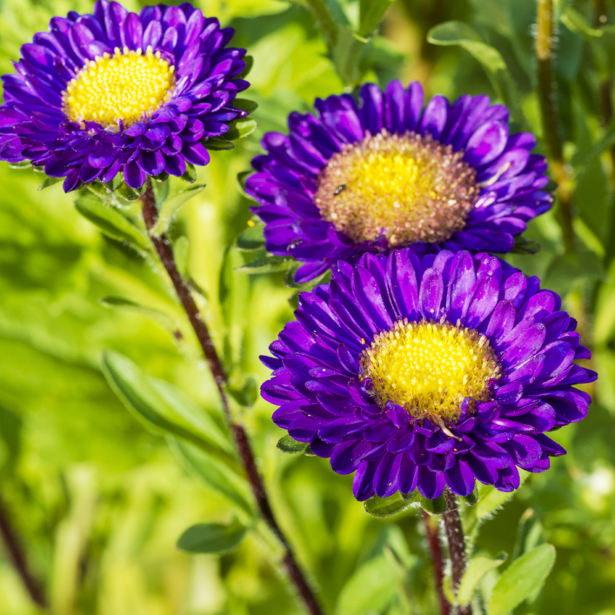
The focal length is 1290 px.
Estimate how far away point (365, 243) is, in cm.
23.9
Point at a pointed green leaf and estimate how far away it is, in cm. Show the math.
Pixel: (158, 405)
Edge pixels: (100, 358), (239, 471)
Size in pixels = √((239 - 100)² + (471 - 358)²) = 179 px
Actual size ≈ 3.9 cm
Distance from the camera = focal length × actual size / size in pixels = 1290 × 3.9 / 179 = 28.1 cm
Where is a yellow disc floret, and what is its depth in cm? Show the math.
Pixel: (397, 190)
Edge pixels: (317, 190), (477, 190)
Size in pixels = 477 - 317 = 160 px
Actual size ≈ 3.0 cm
Distance from the camera = focal length × actual size / size in pixels = 1290 × 3.0 / 160 = 24.2 cm
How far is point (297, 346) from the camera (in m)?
0.216
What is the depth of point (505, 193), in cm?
24.6
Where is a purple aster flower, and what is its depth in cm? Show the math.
Pixel: (430, 374)
Edge pixels: (262, 359), (595, 374)
Size in pixels = √((595 - 262)² + (374 - 359)²) = 333 px
Actual size ≈ 5.7 cm
Distance from the camera = focal length × actual size / size in pixels = 1290 × 5.7 / 333 = 22.1 cm
